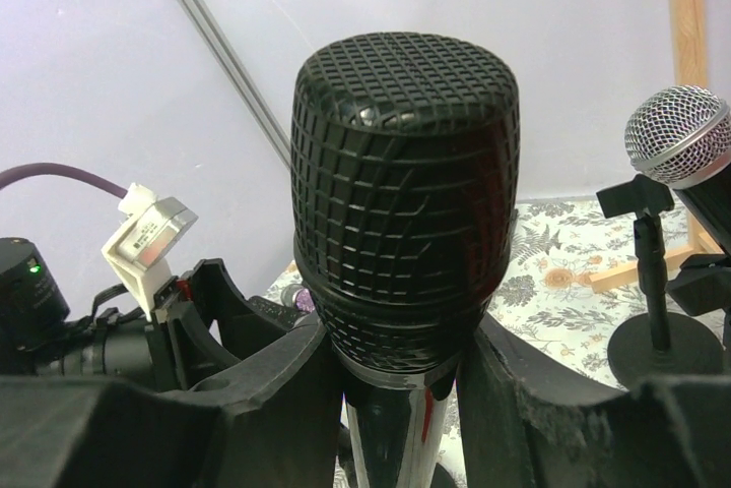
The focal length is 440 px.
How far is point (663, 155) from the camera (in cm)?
22.6
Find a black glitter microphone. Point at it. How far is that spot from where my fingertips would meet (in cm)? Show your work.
Where the fingertips would meet: at (399, 303), depth ≈ 14.9 cm
Black glitter microphone: at (405, 101), depth ≈ 6.6 cm
Forward = object depth − fingertip depth = 6.6 − 14.9 = -8.3 cm
Right of the fingertips ≈ 0.1 cm
Down from the fingertips ≈ -4.0 cm
Total distance = √(forward² + right² + down²) = √((-8.3)² + 0.1² + (-4.0)²) = 9.2 cm
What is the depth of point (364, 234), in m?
0.074
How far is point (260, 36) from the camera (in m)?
0.835
